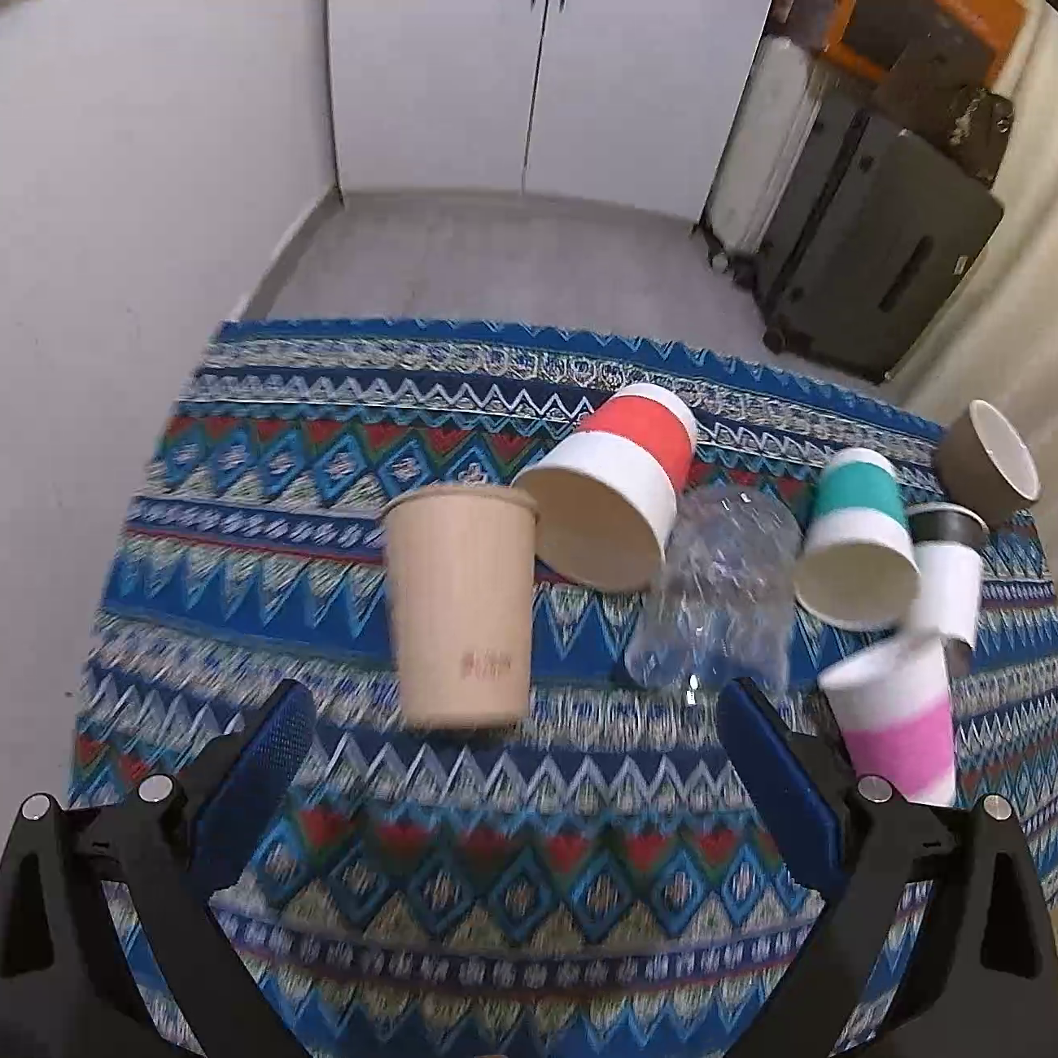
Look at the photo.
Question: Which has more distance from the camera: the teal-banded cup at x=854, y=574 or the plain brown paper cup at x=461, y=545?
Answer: Seen from the camera, of the plain brown paper cup at x=461, y=545 and the teal-banded cup at x=854, y=574 the further one is the teal-banded cup.

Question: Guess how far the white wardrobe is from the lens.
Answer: The picture puts the white wardrobe at a depth of 892 mm.

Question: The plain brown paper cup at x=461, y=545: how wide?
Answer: In reality, the plain brown paper cup at x=461, y=545 is 56 mm wide.

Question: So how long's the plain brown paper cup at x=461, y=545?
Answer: The object referred to as the plain brown paper cup at x=461, y=545 is roughly 92 mm long.

